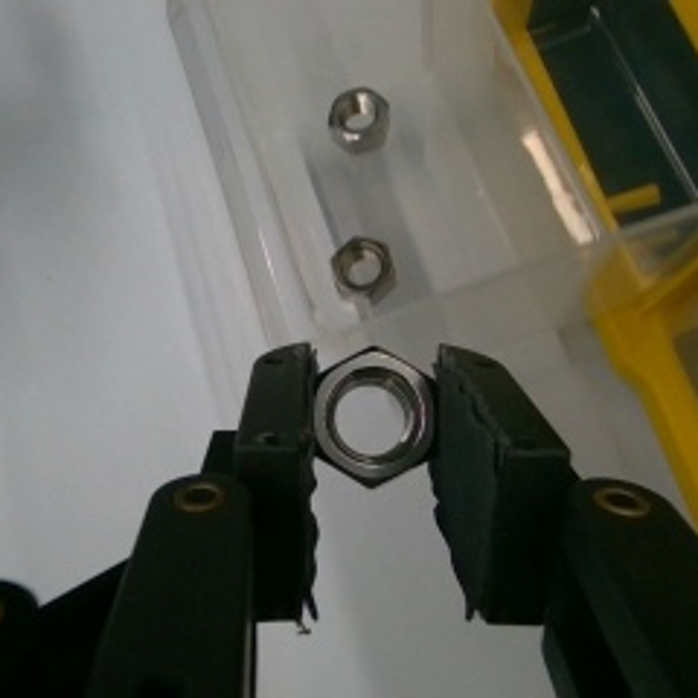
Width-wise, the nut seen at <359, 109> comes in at 0.8 inches.
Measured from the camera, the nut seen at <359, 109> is 9.2 inches away.
